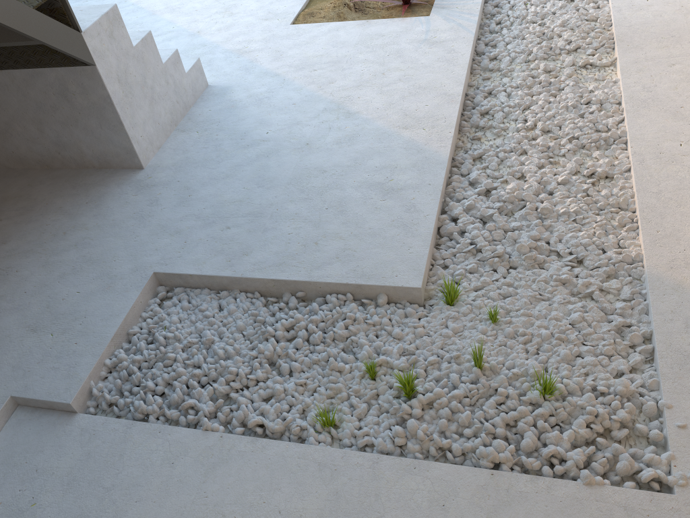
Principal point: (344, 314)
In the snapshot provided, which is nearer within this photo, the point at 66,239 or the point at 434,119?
the point at 66,239

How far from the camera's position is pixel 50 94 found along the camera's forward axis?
302 cm

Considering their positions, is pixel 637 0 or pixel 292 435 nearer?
pixel 292 435

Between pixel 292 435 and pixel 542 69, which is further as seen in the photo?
pixel 542 69

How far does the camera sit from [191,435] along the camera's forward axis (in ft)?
6.84

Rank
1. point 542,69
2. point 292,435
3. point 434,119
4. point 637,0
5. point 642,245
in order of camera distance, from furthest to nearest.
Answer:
point 637,0 → point 542,69 → point 434,119 → point 642,245 → point 292,435

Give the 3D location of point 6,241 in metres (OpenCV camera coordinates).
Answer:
(-1.70, -0.37, 2.98)

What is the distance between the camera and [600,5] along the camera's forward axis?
398 cm

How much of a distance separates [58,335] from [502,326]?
1.78 meters

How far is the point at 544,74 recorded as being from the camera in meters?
3.42

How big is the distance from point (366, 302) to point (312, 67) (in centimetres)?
210

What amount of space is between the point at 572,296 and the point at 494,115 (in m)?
1.40

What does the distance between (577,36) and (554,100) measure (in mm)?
817

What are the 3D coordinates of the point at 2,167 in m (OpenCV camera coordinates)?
(-2.02, -0.87, 3.51)

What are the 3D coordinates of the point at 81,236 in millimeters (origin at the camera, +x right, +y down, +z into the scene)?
(-1291, -386, 2910)

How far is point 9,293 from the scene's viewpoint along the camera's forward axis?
2.69 m

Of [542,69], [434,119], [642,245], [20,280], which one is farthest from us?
[542,69]

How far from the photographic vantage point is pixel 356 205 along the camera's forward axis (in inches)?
108

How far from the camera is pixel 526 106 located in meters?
3.29

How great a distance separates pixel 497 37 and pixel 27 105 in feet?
9.30

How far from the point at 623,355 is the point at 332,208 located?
1.38 metres

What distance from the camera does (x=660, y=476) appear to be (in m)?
1.74

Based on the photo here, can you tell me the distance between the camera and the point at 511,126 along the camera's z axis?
3163mm
